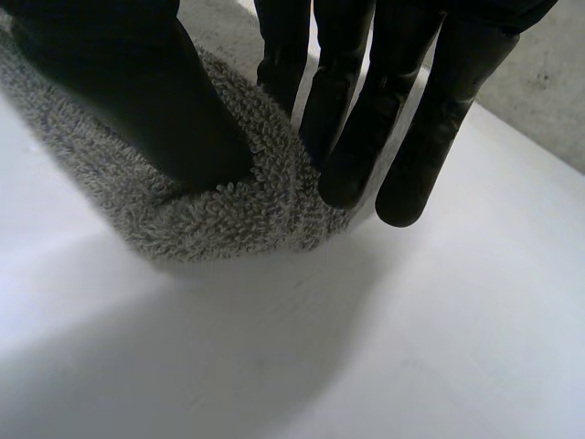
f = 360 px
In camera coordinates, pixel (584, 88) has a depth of fifty centimetres.
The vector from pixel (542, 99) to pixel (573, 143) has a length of eight centimetres.
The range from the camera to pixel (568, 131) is fifty-two centimetres.
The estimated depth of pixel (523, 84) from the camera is fifty-four centimetres.
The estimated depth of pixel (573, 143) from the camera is fifty-two centimetres.
